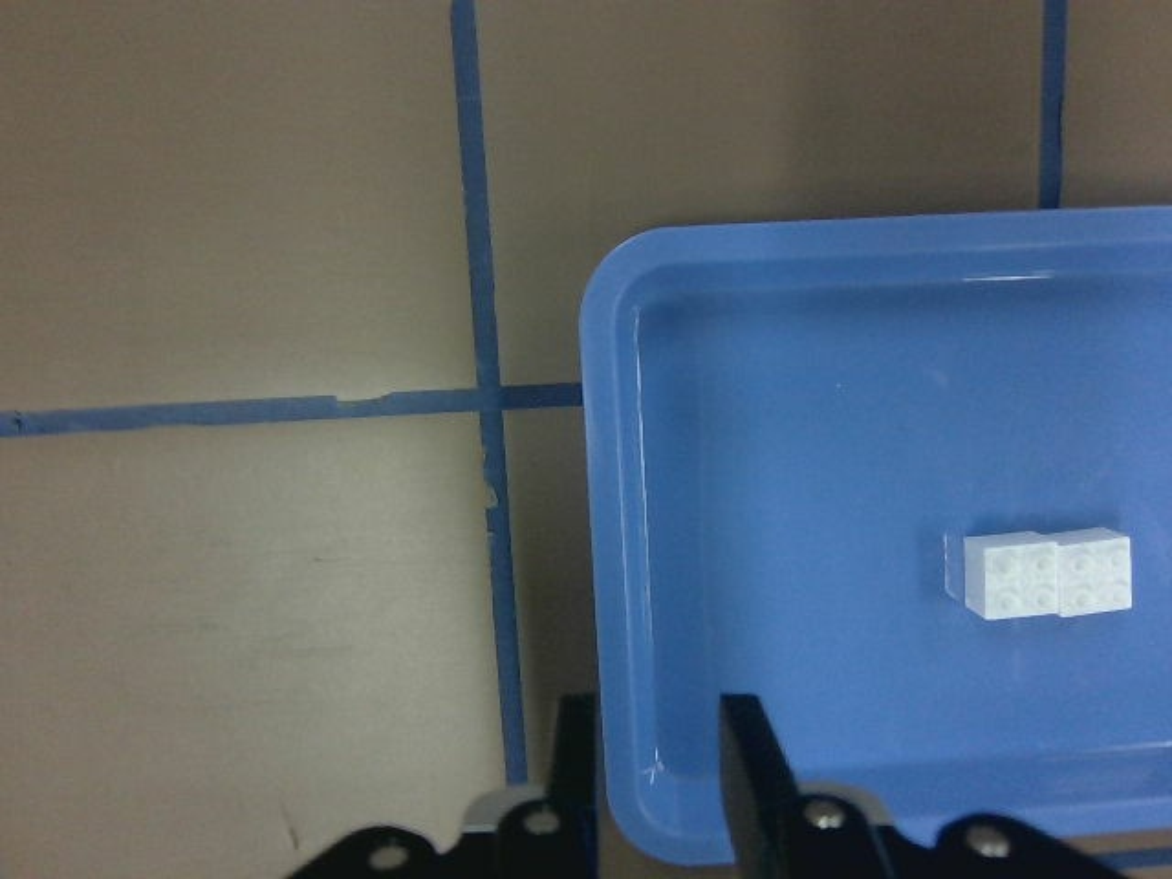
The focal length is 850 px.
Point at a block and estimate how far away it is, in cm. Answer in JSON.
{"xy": [1011, 568], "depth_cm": 38.8}
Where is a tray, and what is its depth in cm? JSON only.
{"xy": [824, 401], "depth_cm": 39.7}
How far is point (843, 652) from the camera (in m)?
0.41
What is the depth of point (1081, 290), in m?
0.40
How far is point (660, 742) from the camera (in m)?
0.41
